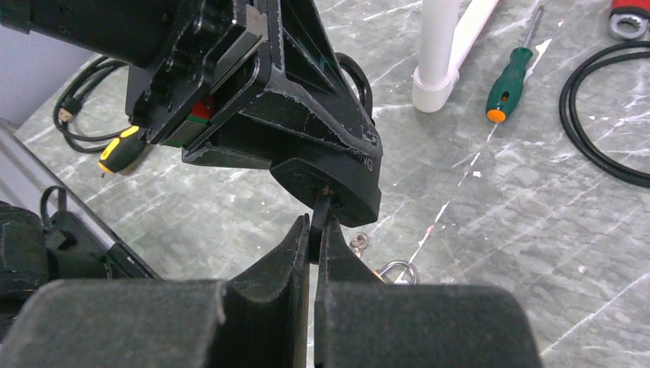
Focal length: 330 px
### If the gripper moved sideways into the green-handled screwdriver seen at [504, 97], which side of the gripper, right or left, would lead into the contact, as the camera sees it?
right

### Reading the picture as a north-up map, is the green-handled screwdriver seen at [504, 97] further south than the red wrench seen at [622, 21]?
yes

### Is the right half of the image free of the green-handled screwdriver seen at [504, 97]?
no

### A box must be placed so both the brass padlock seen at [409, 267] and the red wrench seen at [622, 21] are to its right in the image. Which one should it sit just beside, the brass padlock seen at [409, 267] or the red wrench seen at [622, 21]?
the brass padlock

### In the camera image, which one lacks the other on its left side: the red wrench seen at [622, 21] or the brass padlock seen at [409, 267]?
the brass padlock

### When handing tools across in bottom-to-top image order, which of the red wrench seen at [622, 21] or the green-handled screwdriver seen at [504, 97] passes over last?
the red wrench

